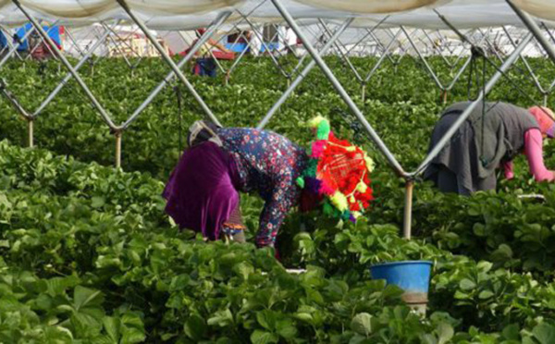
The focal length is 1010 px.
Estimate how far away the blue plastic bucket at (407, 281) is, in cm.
460.5
